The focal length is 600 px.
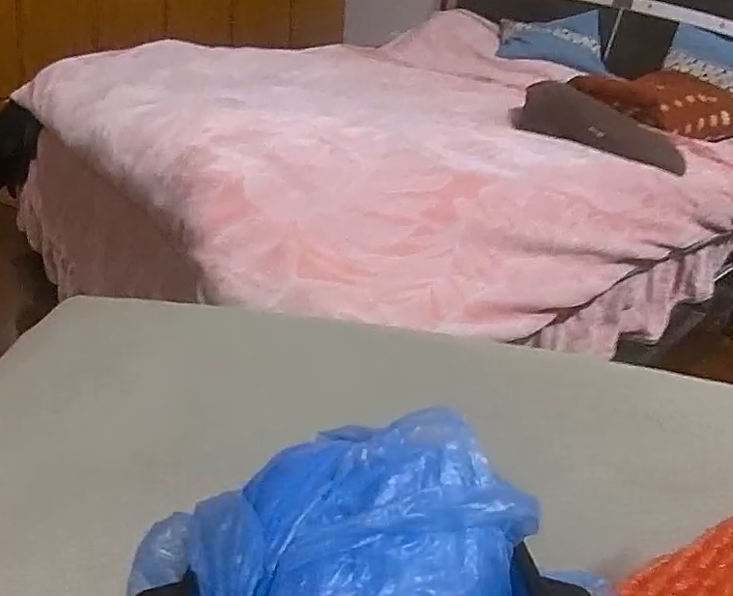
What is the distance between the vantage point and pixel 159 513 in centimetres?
25.3

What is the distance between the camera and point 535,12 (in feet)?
7.59

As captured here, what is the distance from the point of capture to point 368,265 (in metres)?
0.55

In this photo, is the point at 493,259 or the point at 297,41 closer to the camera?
the point at 493,259

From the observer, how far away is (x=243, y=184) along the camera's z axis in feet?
1.84

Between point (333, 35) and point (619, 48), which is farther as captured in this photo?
point (333, 35)

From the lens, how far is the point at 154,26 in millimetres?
2662

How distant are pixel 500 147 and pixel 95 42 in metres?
2.50

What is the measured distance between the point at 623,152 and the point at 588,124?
83mm

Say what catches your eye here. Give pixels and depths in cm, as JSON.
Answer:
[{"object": "crumpled blue plastic bag", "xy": [350, 591], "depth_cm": 8.0}]

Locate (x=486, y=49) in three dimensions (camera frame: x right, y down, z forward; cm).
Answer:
(46.2, -98.2, 214.9)

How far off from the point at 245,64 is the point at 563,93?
844 millimetres

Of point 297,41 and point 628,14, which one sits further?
point 297,41

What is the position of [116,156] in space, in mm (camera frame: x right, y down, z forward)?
(-329, -197, 725)

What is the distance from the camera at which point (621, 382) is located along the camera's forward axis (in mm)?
377

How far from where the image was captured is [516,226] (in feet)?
2.16

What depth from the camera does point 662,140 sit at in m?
1.01

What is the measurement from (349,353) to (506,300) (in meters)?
0.28
